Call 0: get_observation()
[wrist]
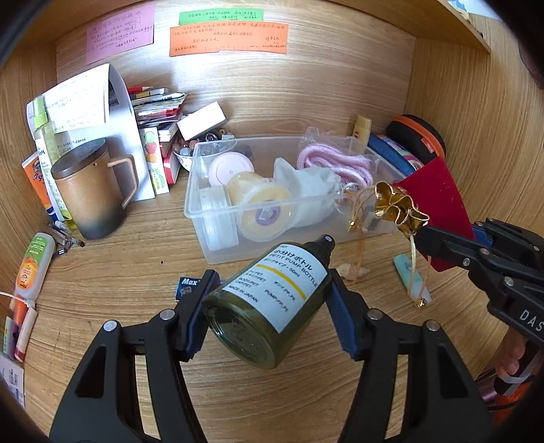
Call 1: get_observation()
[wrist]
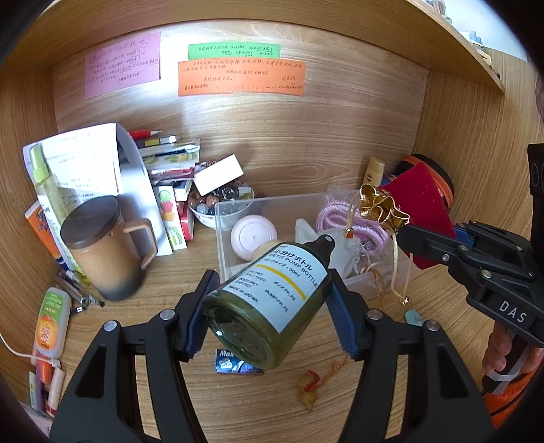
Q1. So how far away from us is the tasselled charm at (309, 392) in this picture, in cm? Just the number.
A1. 14.5

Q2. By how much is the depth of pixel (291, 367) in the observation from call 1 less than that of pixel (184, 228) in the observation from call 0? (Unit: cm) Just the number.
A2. 6.7

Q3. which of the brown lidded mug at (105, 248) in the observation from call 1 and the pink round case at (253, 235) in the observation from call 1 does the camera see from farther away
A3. pink round case

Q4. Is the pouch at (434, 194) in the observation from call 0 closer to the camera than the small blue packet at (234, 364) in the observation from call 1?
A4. Yes

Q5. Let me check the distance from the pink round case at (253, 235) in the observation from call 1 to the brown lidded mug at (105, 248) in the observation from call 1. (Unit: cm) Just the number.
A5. 18.1

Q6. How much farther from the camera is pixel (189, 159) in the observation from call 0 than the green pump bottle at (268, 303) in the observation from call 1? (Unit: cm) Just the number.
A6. 21.5

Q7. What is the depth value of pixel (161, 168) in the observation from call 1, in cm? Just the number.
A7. 22.3

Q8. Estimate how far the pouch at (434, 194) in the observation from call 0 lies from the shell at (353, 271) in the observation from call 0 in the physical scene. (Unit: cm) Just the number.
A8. 11.5

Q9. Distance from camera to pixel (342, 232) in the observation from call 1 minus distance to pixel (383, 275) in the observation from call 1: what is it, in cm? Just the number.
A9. 5.7

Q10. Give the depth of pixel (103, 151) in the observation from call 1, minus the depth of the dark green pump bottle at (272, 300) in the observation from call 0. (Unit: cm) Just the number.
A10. 6.5

